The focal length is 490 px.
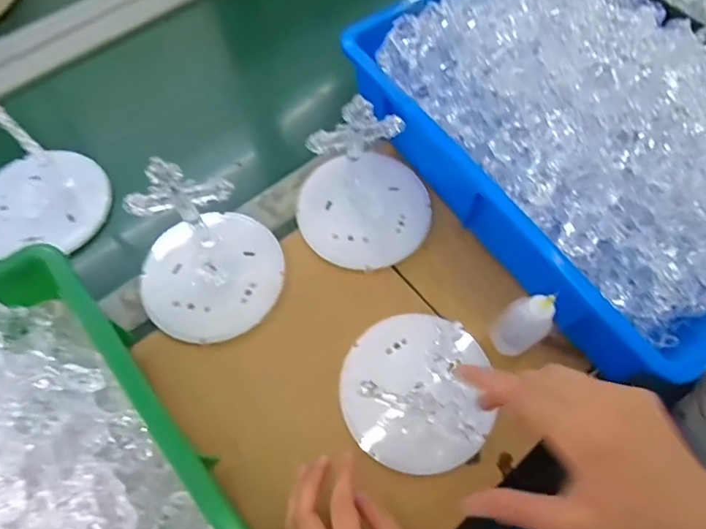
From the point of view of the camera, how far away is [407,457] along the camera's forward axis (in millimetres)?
396

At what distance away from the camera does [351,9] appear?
92.2 centimetres

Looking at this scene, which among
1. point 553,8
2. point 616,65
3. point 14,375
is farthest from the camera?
point 553,8

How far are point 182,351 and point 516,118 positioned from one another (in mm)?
352

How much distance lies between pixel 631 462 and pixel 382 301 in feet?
0.798

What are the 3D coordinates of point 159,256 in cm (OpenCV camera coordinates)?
(-18.4, -0.8, 47.0)

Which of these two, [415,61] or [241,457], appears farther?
[415,61]

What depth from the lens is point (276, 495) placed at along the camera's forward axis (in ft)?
1.238

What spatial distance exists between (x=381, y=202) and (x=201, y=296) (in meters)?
0.193

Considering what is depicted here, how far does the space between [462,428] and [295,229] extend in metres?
0.238

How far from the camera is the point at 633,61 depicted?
14.69 inches

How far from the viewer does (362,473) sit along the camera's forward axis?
0.386 meters

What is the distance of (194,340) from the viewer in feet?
1.416

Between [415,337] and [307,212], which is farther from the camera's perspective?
[307,212]

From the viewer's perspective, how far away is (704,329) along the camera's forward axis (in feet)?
1.277

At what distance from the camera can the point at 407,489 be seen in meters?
0.388

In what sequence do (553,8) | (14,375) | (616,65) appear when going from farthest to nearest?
(553,8), (616,65), (14,375)

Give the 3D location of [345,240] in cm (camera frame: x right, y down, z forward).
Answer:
(-0.7, -2.4, 47.3)

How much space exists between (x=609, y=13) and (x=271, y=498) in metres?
0.477

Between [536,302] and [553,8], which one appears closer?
[536,302]

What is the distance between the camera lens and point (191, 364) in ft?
1.371

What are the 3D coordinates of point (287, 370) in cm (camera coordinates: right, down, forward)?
(-5.7, 9.2, 42.4)

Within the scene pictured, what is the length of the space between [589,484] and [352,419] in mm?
199
